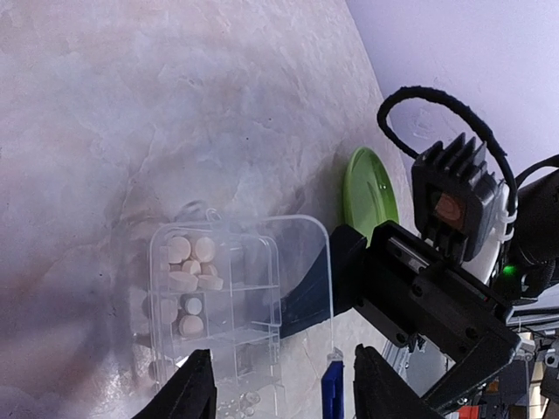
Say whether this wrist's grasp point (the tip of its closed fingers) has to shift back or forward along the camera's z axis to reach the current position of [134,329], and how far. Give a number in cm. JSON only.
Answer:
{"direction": "forward", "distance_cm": 1.8}

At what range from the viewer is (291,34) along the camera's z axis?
0.267 meters

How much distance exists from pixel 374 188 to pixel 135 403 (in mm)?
314

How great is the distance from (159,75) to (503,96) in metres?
0.594

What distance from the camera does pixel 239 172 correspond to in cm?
18.0

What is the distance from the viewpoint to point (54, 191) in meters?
0.094

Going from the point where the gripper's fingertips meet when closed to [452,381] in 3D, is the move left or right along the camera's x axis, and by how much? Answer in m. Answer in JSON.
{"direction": "right", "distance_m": 0.077}

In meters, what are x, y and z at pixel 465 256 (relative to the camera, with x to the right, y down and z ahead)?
(0.082, 0.021, 0.119)

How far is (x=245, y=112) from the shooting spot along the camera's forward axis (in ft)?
0.634

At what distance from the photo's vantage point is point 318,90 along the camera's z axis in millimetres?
289

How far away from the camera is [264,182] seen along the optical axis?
0.197m

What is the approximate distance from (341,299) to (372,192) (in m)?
0.192

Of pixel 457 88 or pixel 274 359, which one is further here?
pixel 457 88

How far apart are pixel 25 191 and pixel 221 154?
107mm

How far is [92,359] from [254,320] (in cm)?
9.2

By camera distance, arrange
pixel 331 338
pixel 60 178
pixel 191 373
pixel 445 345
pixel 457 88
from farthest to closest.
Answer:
pixel 457 88, pixel 331 338, pixel 445 345, pixel 60 178, pixel 191 373

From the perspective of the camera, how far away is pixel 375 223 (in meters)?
0.336

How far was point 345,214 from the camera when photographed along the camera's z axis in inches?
10.49

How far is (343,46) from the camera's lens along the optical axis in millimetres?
386

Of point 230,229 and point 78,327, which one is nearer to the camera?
point 78,327

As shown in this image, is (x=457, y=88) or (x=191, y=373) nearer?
(x=191, y=373)

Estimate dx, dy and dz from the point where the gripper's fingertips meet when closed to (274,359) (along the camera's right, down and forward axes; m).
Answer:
(-0.005, 0.041, 0.081)

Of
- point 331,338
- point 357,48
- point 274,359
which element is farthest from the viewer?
point 357,48

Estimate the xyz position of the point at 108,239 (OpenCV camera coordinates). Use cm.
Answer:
(-6.9, 1.2, 11.0)

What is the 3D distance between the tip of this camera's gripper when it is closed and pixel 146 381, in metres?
0.065

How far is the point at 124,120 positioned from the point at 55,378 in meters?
0.111

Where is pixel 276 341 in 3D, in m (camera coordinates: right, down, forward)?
(-0.002, 0.081, 0.178)
